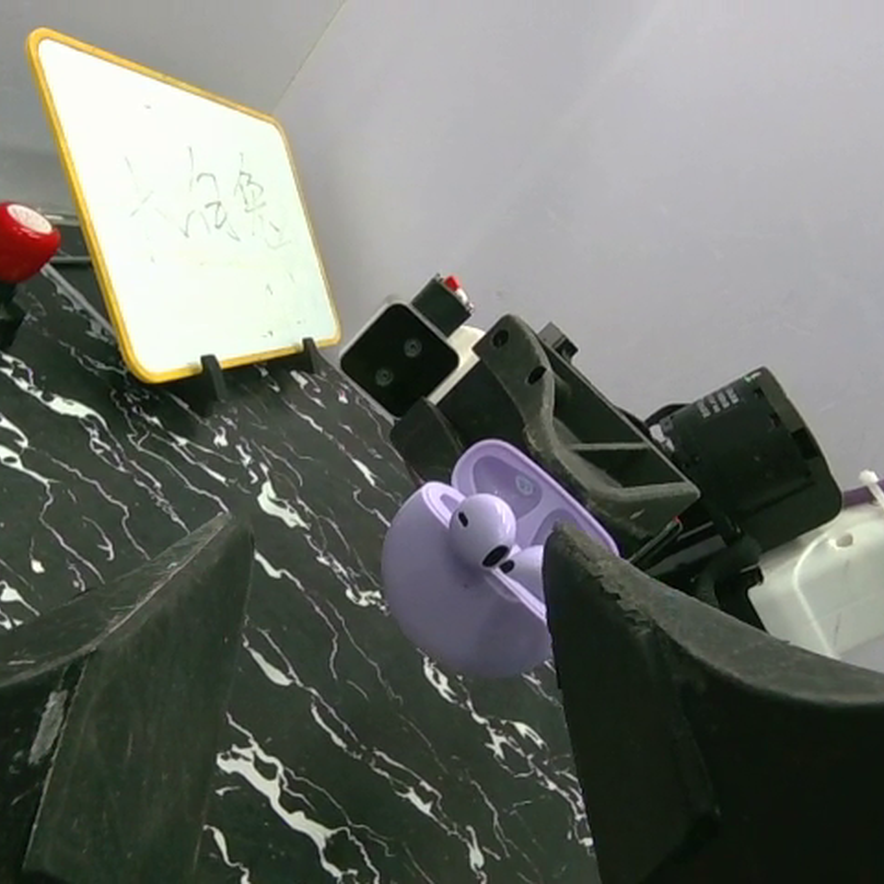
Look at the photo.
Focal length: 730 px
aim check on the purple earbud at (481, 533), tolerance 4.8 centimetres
yes

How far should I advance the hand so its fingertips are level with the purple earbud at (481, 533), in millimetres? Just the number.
6

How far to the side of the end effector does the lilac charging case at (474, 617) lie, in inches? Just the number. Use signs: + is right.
0.7

